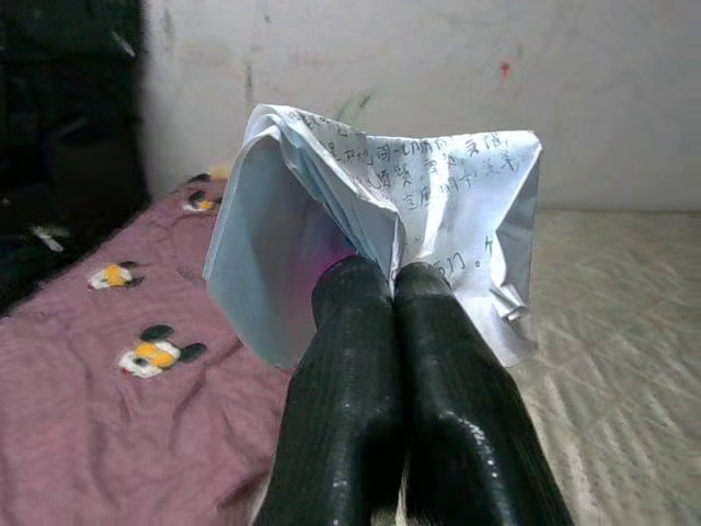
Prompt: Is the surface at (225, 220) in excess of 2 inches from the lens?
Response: Yes.

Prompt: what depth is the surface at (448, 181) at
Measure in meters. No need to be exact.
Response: Approximately 0.13 meters.

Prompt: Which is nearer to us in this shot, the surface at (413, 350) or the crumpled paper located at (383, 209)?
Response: The surface at (413, 350).

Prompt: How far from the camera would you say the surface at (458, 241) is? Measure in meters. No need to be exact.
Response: Approximately 0.13 meters.

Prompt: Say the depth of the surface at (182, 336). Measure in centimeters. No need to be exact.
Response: Approximately 76 centimeters.

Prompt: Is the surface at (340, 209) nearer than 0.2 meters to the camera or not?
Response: Yes.

